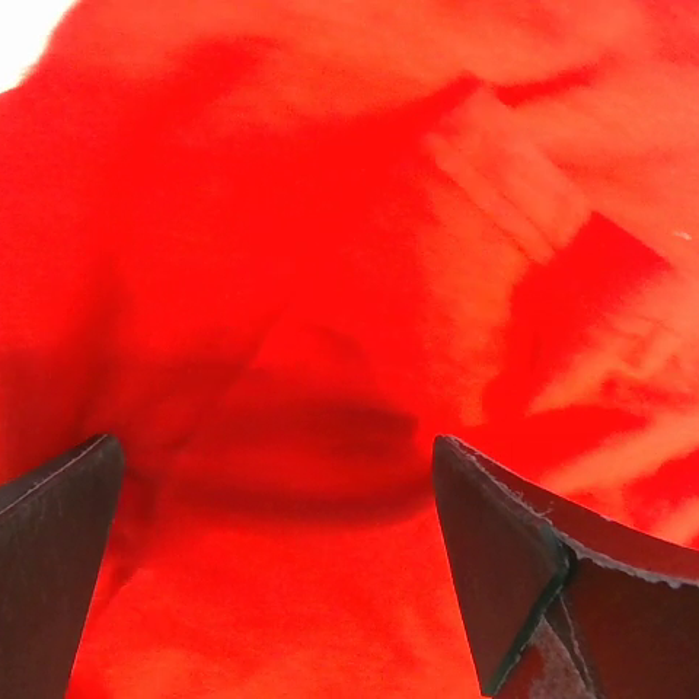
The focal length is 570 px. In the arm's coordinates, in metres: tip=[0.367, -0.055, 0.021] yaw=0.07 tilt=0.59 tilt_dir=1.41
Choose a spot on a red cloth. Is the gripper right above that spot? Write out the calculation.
Red cloth: at (274, 241)
Where the gripper would land: (271, 439)
Offset right in the image ≈ 0.001 m
Offset up in the image ≈ 0.053 m
Image right, in the arm's axes = (cos(yaw), sin(yaw)) = (cos(0.07), sin(0.07)) = (0.998, 0.070)
Image up, in the arm's axes = (-sin(yaw), cos(yaw)) = (-0.070, 0.998)
Move = offset right * image right + offset up * image up = 0.001 * (0.998, 0.070) + 0.053 * (-0.070, 0.998) = (-0.003, 0.053) m
Goal = tip + move = (0.367, -0.055) + (-0.003, 0.053) = (0.364, -0.002) m
Distance to move = sqrt((-0.003)^2 + 0.053^2) = 0.053 m
Lined up (within 0.02 m)? 0.053 >= 0.02, so no
